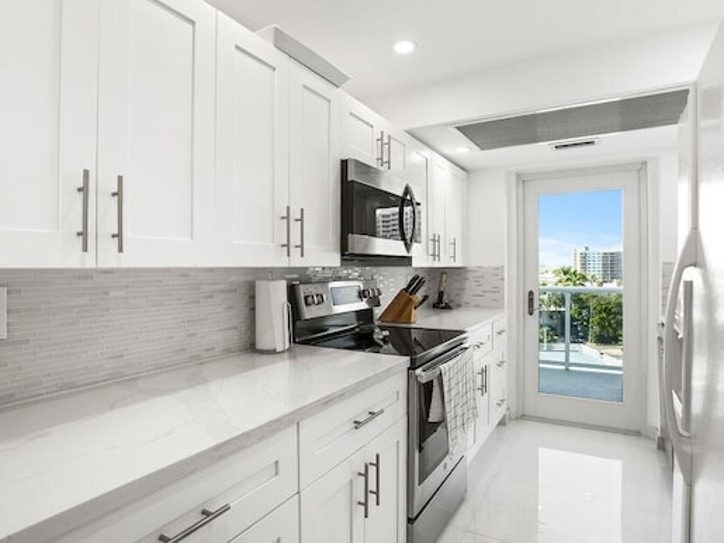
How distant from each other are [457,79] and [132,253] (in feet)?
6.82

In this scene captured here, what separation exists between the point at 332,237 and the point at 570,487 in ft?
6.80

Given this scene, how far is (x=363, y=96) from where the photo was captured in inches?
109

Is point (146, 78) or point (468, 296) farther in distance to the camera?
point (468, 296)

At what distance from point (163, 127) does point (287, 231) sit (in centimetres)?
59

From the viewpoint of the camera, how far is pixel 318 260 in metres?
1.85

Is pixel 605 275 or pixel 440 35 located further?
pixel 605 275

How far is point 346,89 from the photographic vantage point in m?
2.67

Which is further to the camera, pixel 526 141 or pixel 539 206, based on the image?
pixel 539 206

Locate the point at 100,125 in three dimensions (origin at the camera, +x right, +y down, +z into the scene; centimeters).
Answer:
(-63, -35, 105)

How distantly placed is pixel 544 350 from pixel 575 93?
230cm

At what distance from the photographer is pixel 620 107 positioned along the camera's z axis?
7.78ft

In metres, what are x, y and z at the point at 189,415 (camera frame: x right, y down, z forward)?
(-0.44, 0.36, 1.12)

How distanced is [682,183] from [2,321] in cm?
197

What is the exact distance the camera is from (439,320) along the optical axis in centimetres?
309

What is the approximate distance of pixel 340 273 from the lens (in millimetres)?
2666

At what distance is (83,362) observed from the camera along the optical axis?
4.37ft

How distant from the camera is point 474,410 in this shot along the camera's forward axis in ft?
8.36

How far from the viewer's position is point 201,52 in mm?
1323

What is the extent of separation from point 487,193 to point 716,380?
3.16m

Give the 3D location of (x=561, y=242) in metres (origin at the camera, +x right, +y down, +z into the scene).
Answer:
(1.68, -0.24, 3.73)

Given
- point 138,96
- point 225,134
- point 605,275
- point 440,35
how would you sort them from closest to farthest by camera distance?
point 138,96 < point 225,134 < point 440,35 < point 605,275

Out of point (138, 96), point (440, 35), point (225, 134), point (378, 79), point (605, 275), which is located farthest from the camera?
point (605, 275)
